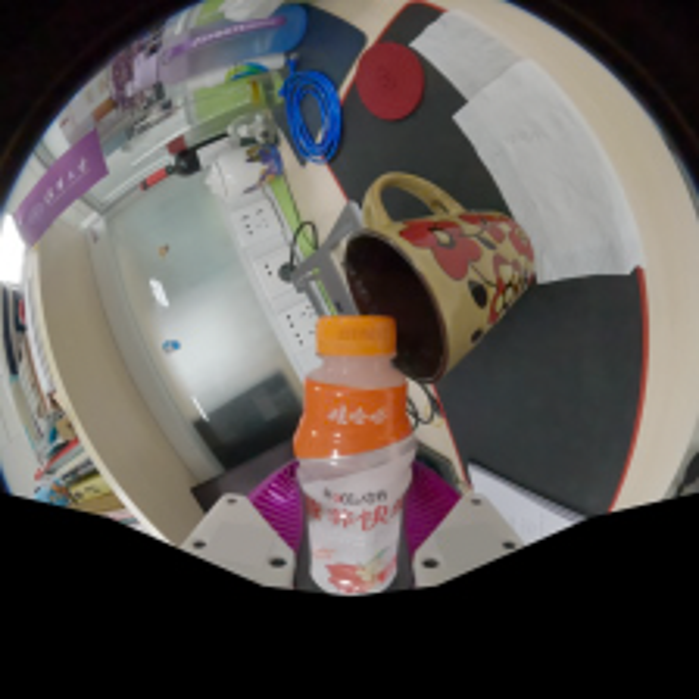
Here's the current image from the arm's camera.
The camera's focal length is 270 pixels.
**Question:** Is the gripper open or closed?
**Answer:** Closed around a bottle.

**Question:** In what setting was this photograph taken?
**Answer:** It was taken at a cluttered indoor desk with a dark mat on it.

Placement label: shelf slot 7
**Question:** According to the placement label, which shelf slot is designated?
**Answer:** The designated shelf slot is 7.

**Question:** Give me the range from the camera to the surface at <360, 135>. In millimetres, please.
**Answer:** 212 millimeters

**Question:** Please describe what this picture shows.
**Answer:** The picture is a fisheye view from a gripper that is holding a small bottle with an orange cap in front of a floral mug, with papers, a coil of blue cable and a power strip in the background.

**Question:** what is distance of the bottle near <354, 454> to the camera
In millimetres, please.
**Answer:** 96 millimeters

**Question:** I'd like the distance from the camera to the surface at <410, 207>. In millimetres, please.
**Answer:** 221 millimeters

